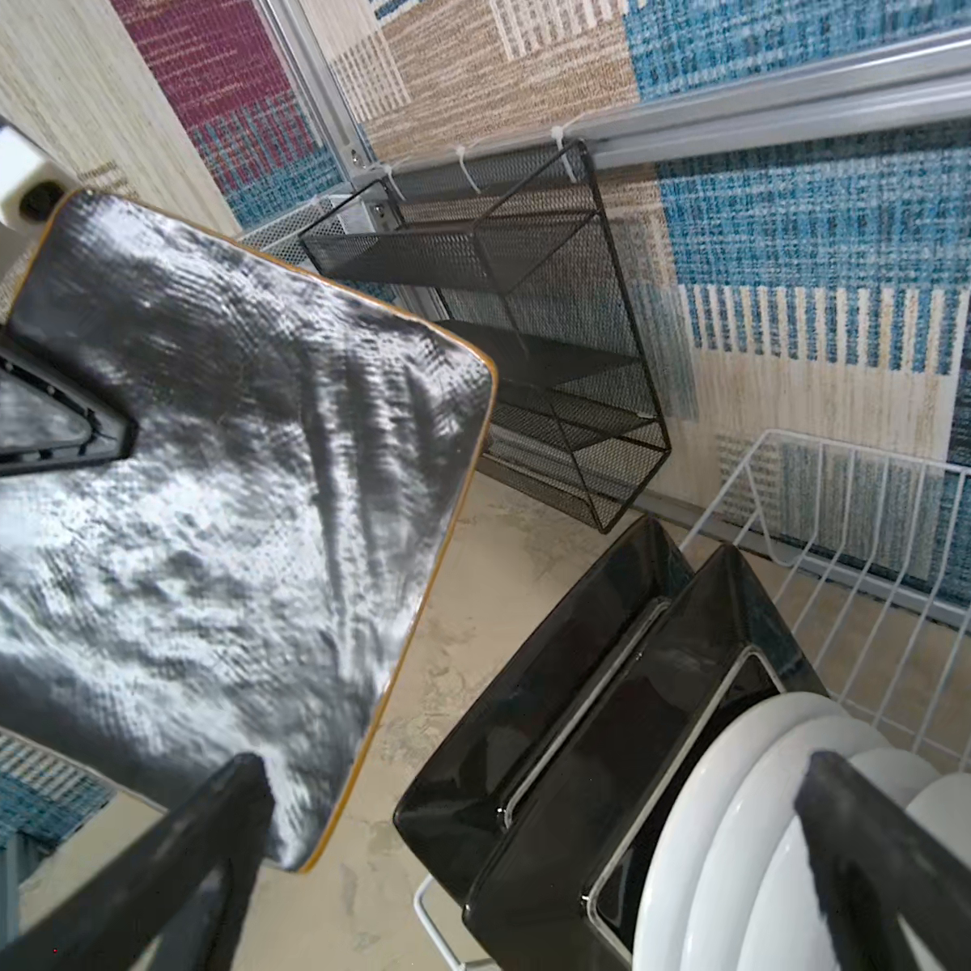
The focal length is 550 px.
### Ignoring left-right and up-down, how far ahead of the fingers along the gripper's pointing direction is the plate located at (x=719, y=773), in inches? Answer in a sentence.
To be level with the plate located at (x=719, y=773), the gripper must still advance 4.3 inches.

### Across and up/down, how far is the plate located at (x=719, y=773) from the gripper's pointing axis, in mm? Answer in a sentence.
Aligning the claw with the plate located at (x=719, y=773) in the gripper's own frame takes 84 millimeters right and 139 millimeters down.

